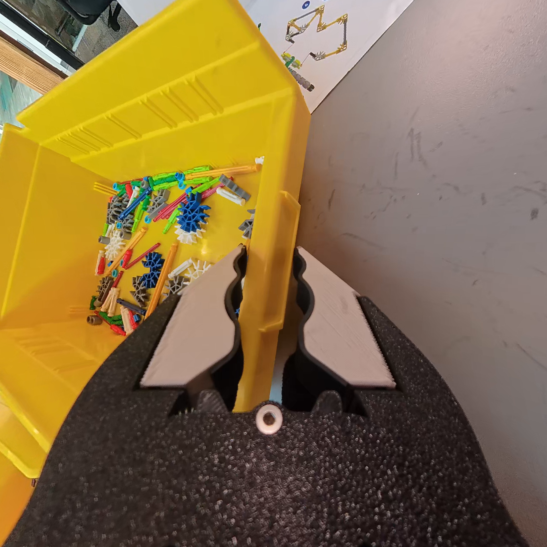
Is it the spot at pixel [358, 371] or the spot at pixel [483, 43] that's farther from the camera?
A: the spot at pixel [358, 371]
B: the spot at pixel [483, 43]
B: the spot at pixel [483, 43]
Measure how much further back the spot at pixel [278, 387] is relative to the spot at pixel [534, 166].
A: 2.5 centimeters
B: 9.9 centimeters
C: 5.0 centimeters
C: 5.0 centimeters
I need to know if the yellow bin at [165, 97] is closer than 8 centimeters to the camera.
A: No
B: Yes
A: No
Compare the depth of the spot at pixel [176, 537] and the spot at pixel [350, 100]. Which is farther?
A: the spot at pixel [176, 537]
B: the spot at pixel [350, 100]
B: the spot at pixel [350, 100]
